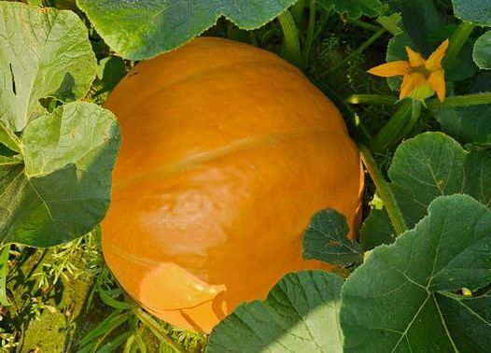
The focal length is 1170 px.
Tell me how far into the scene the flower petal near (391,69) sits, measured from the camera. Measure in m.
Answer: 1.93 m
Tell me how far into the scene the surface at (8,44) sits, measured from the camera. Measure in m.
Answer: 1.86 m
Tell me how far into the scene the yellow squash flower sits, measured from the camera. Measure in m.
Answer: 1.93 m
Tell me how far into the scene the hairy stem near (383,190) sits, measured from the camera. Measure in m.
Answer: 2.02 m
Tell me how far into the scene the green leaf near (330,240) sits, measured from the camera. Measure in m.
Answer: 1.91 m
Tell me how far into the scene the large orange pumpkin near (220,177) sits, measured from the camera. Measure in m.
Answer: 1.93 m
